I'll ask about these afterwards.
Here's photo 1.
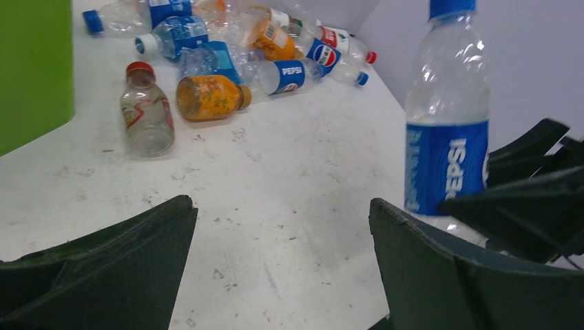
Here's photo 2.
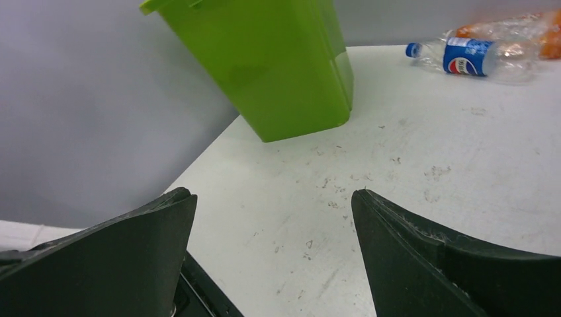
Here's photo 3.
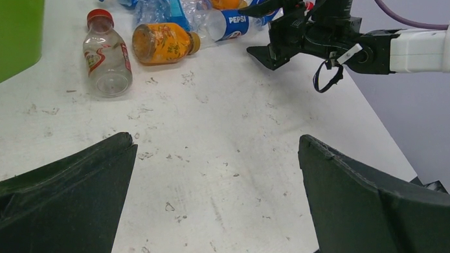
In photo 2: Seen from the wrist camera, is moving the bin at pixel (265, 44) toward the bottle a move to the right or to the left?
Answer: right
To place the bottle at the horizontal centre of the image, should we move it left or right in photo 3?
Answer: right
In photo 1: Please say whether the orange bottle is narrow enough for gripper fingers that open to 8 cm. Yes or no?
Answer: Yes
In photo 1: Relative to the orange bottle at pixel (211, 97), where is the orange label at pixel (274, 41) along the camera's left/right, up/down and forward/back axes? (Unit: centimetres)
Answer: 8.5 to the right, 15.1 up, 15.5 forward
